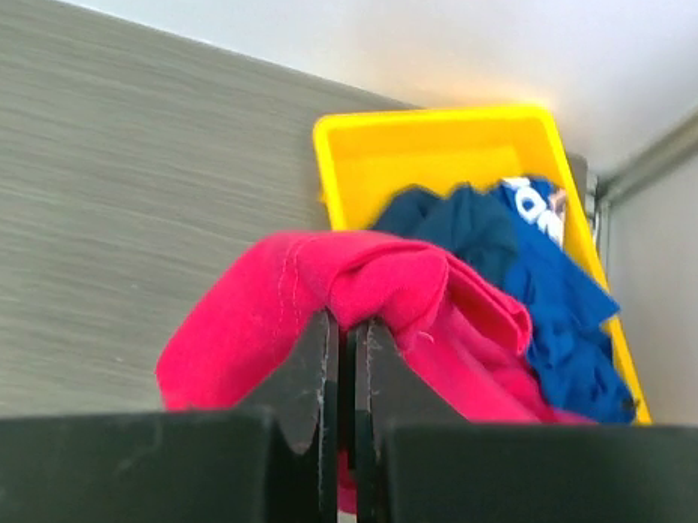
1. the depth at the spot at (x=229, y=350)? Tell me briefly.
Estimated at 14.9 centimetres.
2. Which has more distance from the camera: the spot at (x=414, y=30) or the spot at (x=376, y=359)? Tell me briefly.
Probably the spot at (x=414, y=30).
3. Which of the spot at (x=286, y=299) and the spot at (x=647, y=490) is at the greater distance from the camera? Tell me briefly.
The spot at (x=286, y=299), by depth.
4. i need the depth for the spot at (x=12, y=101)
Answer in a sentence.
That's 54.8 centimetres.
